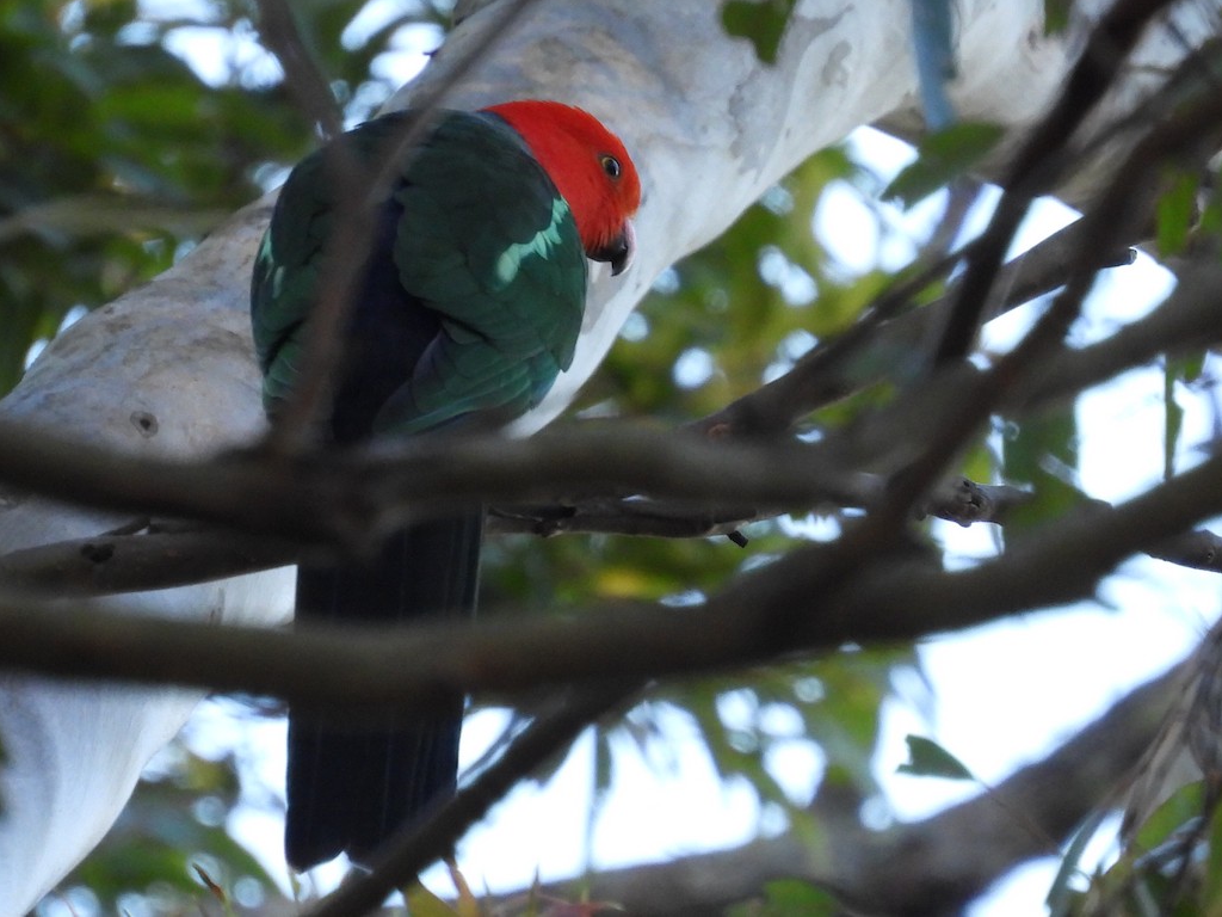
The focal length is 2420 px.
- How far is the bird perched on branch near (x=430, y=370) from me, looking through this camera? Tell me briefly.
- The distance from the camera to the bird perched on branch near (x=430, y=370) is 108.6 centimeters.
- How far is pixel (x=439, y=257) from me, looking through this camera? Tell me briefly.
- The distance from the camera to pixel (x=439, y=257) is 117.0 centimeters.
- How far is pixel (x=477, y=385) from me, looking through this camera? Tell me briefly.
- The distance from the camera to pixel (x=477, y=385) is 110.3 centimeters.
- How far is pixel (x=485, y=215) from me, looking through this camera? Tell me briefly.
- The distance from the camera to pixel (x=485, y=215) is 120.9 centimeters.
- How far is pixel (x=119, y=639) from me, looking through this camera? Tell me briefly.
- The distance from the camera to pixel (x=119, y=639) is 59.0 centimeters.
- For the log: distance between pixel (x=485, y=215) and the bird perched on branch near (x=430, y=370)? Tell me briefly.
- The straight-line distance between pixel (x=485, y=215) and the bird perched on branch near (x=430, y=370) is 14.6 centimeters.
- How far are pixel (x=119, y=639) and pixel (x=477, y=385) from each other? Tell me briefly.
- The real-world distance between pixel (x=119, y=639) and pixel (x=477, y=385) is approximately 51.8 centimeters.
